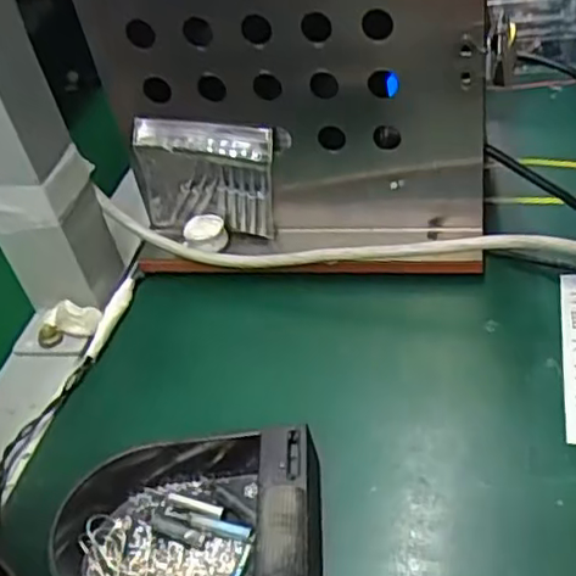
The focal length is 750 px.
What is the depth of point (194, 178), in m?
0.41
